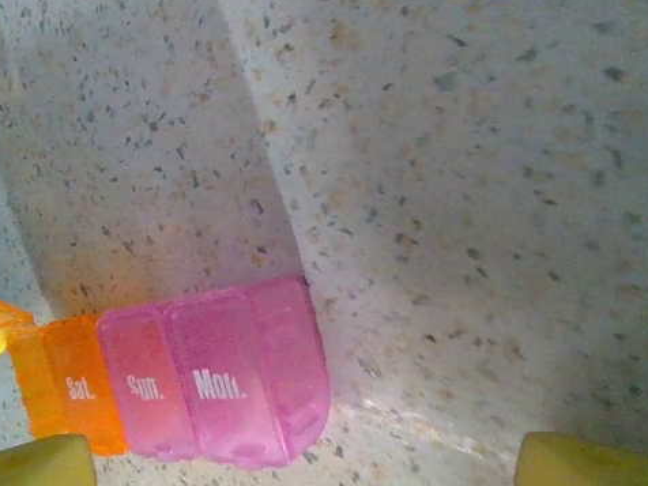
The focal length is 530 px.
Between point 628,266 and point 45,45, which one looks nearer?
point 628,266

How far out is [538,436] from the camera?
0.088 m

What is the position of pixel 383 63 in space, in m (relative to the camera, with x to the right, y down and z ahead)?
(0.012, -0.036, 0.108)

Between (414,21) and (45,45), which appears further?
(45,45)

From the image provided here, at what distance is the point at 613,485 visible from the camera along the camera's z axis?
7.1 cm

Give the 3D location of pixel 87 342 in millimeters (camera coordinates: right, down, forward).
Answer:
(-65, 27, 142)

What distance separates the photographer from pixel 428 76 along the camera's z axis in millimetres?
104

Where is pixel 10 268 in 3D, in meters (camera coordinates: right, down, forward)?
(-0.125, 0.010, 0.204)

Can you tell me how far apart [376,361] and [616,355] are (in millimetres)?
47

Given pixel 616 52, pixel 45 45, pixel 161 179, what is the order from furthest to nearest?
pixel 45 45
pixel 161 179
pixel 616 52

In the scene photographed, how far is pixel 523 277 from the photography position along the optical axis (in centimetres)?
10.0

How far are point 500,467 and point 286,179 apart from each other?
0.077 m

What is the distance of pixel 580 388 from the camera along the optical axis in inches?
3.83

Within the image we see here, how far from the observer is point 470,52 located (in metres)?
0.099

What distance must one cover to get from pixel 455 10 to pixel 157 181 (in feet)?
0.296

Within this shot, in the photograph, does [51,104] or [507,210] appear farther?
[51,104]

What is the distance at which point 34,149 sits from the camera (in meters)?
0.181

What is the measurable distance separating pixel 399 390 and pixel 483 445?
0.067ft

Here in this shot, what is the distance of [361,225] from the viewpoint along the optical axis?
116 millimetres

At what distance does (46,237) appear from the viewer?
18.6cm

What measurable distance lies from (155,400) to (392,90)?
90mm

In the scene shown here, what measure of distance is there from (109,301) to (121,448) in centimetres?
5.0

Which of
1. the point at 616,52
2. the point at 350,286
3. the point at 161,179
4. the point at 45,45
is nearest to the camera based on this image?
the point at 616,52
